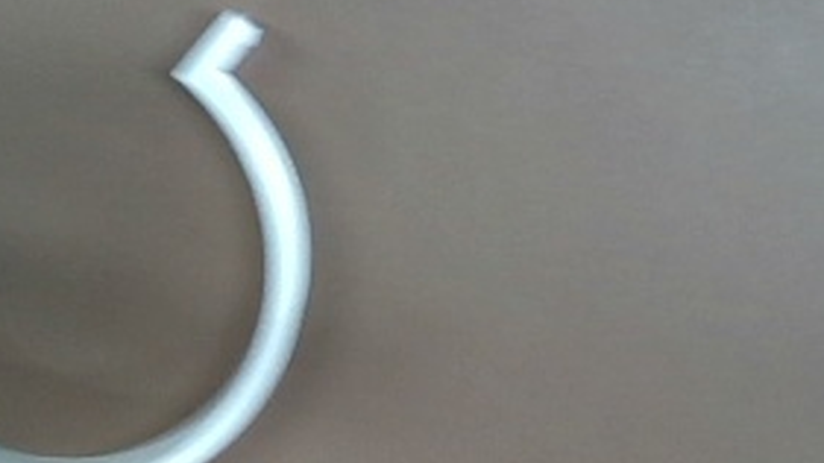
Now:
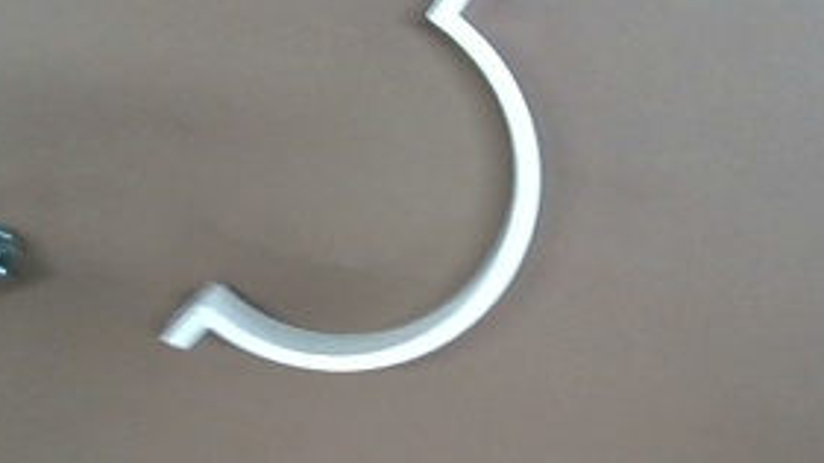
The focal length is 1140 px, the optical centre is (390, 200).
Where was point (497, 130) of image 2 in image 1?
[255, 223]
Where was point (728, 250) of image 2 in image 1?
[532, 405]
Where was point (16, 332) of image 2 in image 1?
out of view
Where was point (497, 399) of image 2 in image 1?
out of view
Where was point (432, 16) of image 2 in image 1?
[182, 74]
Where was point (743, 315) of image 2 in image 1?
out of view
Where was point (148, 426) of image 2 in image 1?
out of view
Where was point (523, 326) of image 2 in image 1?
out of view
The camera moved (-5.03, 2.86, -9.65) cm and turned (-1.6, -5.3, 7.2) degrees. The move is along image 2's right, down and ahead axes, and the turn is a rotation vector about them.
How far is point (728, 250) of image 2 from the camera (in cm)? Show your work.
Match in image 1: (532, 405)
Lens distortion: small
Without the rotation = (532, 405) rotated by (1.6, 5.3, -7.2) degrees = (663, 349)
Disparity in y = 349 - 250 = 99 px
Pixels from centre = 349 - 200 = 149 px
Depth = (focal length * move down - pixels from centre * move ahead) / disparity = (1140 * 2.86 - 149 * (-9.65)) / 99 = (3260.4 - (-1437.85)) / 99 = 4698.25 / 99 = 47.5 cm
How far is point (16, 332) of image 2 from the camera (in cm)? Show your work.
Match in image 1: out of view, so can't triangulate
Depth: about 48.9 cm
